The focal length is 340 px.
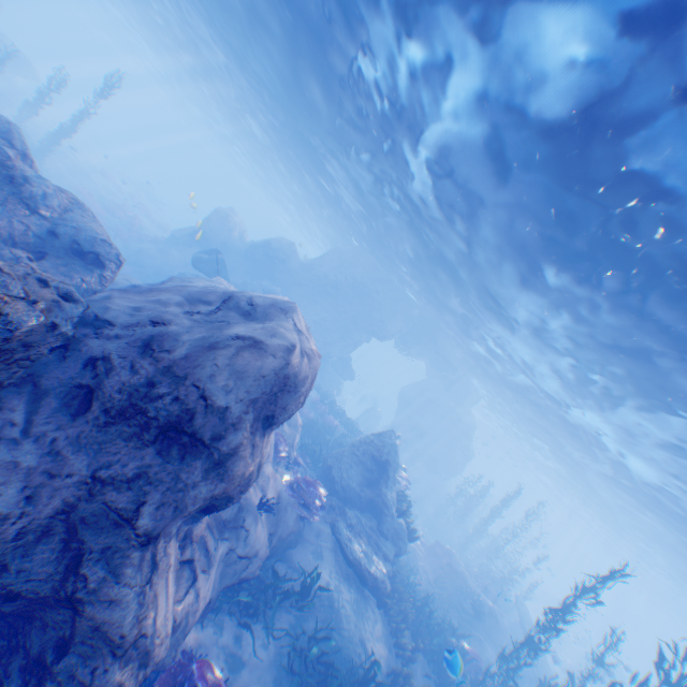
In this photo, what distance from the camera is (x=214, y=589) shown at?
719 centimetres

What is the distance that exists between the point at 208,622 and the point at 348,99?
1743 centimetres

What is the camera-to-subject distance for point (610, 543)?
45.6 m

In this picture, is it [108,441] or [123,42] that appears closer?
[108,441]

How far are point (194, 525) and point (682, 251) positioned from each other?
11.6 metres

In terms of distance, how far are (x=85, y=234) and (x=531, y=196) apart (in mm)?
11719

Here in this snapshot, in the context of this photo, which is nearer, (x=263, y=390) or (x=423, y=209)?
(x=263, y=390)

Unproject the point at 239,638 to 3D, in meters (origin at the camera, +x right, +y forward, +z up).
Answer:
(-2.42, 8.04, -6.90)

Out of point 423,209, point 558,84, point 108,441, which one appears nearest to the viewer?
point 108,441

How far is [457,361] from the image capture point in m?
33.7

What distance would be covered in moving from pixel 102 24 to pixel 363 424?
71.6m

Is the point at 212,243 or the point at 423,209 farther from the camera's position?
the point at 212,243

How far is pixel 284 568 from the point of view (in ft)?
32.3

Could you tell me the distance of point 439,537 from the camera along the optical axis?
92.6 feet

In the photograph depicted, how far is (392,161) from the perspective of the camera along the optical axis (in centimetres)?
1467

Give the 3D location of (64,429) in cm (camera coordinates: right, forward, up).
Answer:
(-360, 444, -112)

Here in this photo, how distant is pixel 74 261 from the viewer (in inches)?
300

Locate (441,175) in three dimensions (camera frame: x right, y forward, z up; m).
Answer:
(3.60, 12.60, 6.16)

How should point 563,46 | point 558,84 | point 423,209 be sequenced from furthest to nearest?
point 423,209 > point 558,84 > point 563,46

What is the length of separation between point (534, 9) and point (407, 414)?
35.0 m

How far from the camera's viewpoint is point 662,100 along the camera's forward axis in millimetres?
5859

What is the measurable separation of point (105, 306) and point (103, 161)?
47634 mm

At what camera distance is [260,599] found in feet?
29.1
